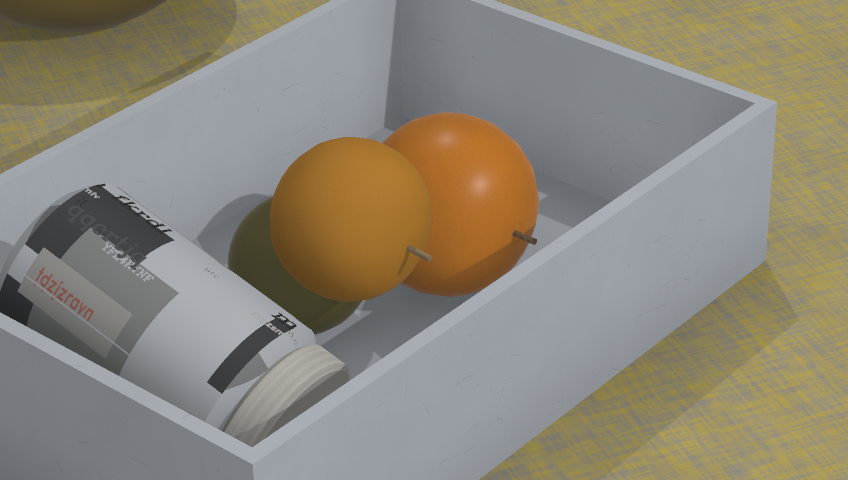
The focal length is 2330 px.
Out of the jar near column 164, row 315 and the point at column 28, row 134, closest to the camera is the jar near column 164, row 315.
By my estimate, the point at column 817, row 69 is 110.7 centimetres from the camera.
Looking through the camera, the point at column 41, row 295 is about 81.8 centimetres away.
The point at column 205, row 148 is at a depth of 97.0 centimetres.
The camera sees the point at column 30, row 72 at a depth of 111.8 centimetres.
From the point at column 687, row 55 to the jar near column 164, row 315 it is 40.0 centimetres.
